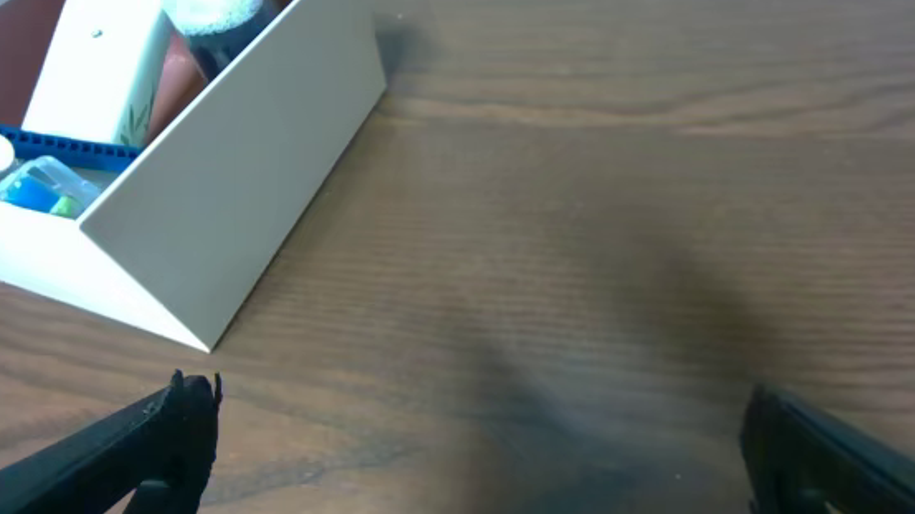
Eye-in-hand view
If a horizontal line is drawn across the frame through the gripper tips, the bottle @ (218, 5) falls above it.
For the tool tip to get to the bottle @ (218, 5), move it 4 in left, 2 in up and 7 in forward.
